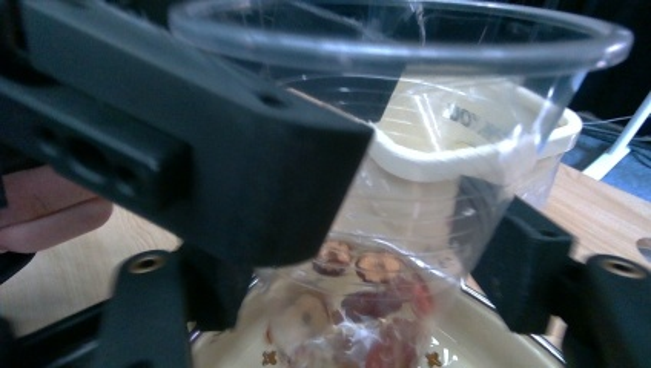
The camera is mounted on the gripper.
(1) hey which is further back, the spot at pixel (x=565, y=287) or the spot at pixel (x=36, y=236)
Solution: spot at pixel (x=36, y=236)
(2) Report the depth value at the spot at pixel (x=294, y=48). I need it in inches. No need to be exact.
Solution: 4
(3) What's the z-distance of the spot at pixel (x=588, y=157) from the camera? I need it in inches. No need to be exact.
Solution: 60
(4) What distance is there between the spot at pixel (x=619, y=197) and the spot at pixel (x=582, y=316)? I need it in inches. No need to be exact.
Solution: 17
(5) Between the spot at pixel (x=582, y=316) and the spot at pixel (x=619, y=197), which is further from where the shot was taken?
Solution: spot at pixel (x=619, y=197)
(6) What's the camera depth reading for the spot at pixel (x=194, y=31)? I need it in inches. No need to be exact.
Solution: 4
